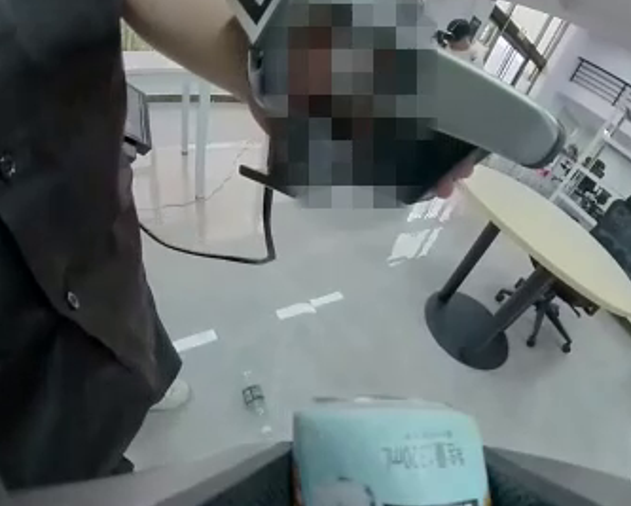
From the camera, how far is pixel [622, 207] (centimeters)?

119.0 centimeters.

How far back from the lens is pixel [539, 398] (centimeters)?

107.9 centimeters.

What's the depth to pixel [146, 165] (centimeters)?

204.4 centimeters.

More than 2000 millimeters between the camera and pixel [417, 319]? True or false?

False.

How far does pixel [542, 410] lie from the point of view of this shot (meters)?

1.022 meters.

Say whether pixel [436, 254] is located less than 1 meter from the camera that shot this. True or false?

False.

